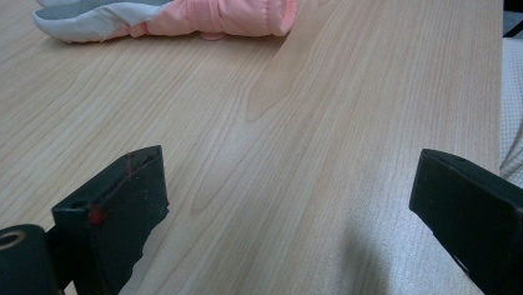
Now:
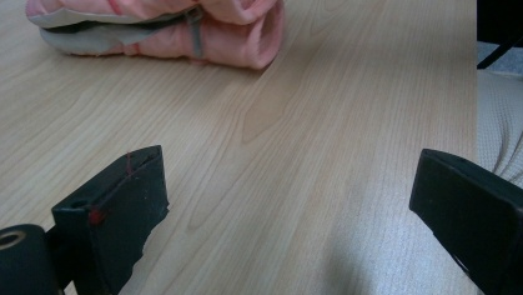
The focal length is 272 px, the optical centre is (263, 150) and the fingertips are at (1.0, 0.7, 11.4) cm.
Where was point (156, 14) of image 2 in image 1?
out of view
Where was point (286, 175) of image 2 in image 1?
[293, 155]
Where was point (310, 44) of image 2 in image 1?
[318, 14]
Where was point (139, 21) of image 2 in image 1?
out of view
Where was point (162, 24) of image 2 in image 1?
out of view
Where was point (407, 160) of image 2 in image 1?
[423, 137]
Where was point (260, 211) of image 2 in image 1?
[266, 193]
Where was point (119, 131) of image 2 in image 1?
[119, 112]
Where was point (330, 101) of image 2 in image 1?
[340, 76]
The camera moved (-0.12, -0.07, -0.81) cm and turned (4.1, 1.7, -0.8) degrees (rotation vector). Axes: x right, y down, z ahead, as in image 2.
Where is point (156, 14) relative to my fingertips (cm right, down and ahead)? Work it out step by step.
In image 1: out of view, so can't triangulate
Depth by eye ≈ 17.3 cm
Right of the camera = (x - centre x) × depth / focal length = (156 - 263) × 17.3 / 272 = -6.8 cm
Down from the camera = (y - centre y) × depth / focal length = (14 - 150) × 17.3 / 272 = -8.7 cm
From the fingertips = (right, down, depth) - fingertips = (-6.8, -8.7, 17.3) - (1.0, 0.7, 11.4) = (-7.8, -9.4, 5.9) cm
Between the fingers? no
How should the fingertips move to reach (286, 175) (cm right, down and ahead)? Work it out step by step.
In image 1: (293, 155)
Lens distortion: small
Without the rotation = (293, 155) rotated by (-4.1, -1.7, 0.8) degrees = (285, 175)
Shift in x = 285 - 286 = -1 px, too small to triangulate
Depth by eye ≈ 15.0 cm
Right of the camera = (x - centre x) × depth / focal length = (286 - 263) × 15.0 / 272 = 1.3 cm
Down from the camera = (y - centre y) × depth / focal length = (175 - 150) × 15.0 / 272 = 1.4 cm
From the fingertips = (right, down, depth) - fingertips = (1.3, 1.4, 15.0) - (1.0, 0.7, 11.4) = (0.3, 0.7, 3.6) cm
Between the fingers? no
